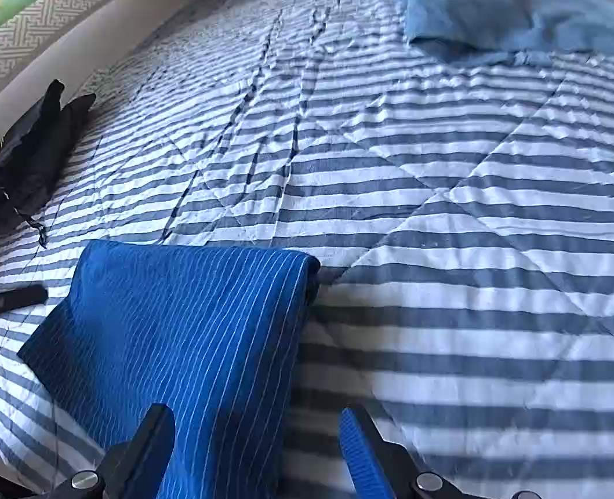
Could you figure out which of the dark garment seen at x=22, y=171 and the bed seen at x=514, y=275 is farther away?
dark garment
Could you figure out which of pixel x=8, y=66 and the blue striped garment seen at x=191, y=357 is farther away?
pixel x=8, y=66
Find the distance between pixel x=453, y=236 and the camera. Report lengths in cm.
16.9
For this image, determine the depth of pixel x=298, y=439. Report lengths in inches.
5.4
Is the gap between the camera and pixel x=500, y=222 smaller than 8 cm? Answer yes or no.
no
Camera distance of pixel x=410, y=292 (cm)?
16.3
